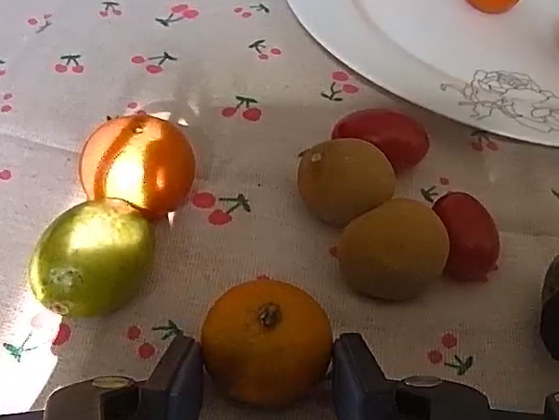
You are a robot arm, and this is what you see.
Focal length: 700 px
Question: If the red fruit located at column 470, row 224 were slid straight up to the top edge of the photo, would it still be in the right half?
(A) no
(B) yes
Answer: B

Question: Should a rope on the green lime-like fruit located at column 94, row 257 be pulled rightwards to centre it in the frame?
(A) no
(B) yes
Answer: B

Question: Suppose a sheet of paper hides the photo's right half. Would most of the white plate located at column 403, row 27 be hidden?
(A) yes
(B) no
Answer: A

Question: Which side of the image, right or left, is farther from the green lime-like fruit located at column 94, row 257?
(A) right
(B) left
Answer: A

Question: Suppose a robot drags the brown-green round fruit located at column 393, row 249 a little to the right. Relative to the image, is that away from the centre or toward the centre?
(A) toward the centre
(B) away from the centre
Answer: B

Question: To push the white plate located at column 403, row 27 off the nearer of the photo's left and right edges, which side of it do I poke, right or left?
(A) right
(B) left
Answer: B

